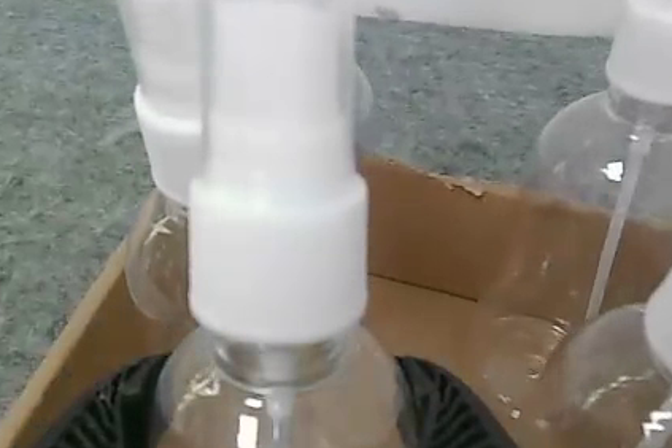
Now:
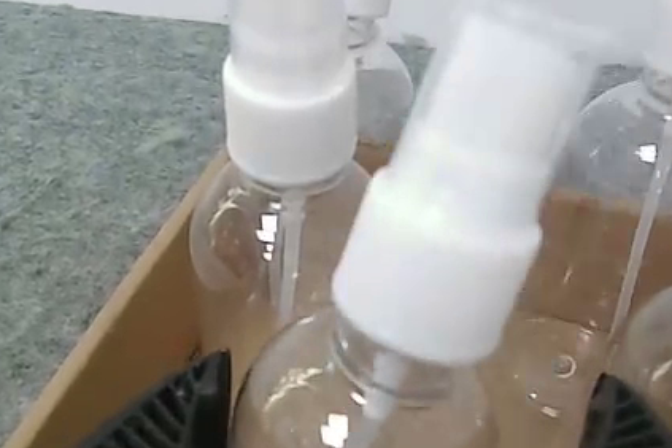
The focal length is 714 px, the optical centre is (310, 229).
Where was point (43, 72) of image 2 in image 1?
[1, 57]
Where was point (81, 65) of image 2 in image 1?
[42, 49]
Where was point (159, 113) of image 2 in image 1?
[123, 101]
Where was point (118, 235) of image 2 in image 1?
[82, 237]
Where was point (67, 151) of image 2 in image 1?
[28, 146]
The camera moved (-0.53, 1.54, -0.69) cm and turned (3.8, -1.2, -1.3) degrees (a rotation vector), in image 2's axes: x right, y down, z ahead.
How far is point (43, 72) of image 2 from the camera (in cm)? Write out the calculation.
In image 1: (1, 57)
Lens distortion: small
Corrected for the turn = (1, 57) rotated by (-3.8, 1.2, 1.3) degrees = (26, 101)
Shift in y = 101 - 72 = 29 px
Pixels from centre = 101 - 229 = -128 px
Depth = (focal length * move down - pixels from centre * move ahead) / shift = (714 * 1.54 - (-128) * (-0.69)) / 29 = (1099.56 - 88.32) / 29 = 1011.24 / 29 = 34.9 cm
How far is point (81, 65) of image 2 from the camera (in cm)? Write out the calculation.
In image 1: (42, 49)
Lens distortion: small
Corrected for the turn = (42, 49) rotated by (-3.8, 1.2, 1.3) degrees = (66, 94)
Shift in y = 94 - 65 = 29 px
Pixels from centre = 94 - 229 = -135 px
Depth = (focal length * move down - pixels from centre * move ahead) / shift = (714 * 1.54 - (-135) * (-0.69)) / 29 = (1099.56 - 93.15) / 29 = 1006.41 / 29 = 34.7 cm
